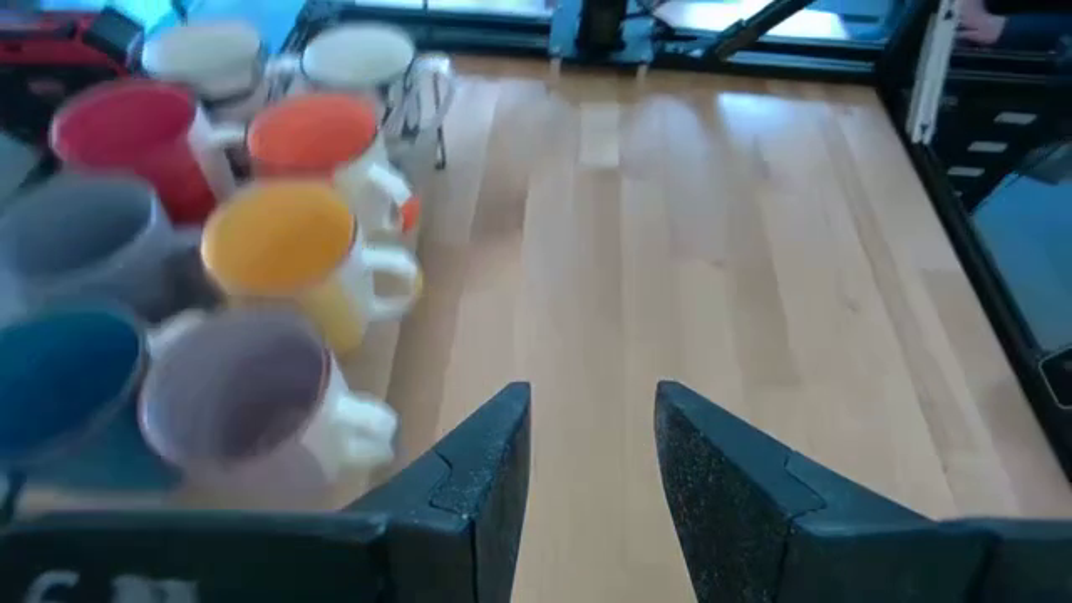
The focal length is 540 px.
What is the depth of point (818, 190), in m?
0.56
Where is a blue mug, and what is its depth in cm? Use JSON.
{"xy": [72, 349], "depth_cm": 27.9}
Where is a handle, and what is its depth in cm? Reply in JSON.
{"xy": [386, 178], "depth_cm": 35.7}
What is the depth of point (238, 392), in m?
0.29
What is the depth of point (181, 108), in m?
0.37
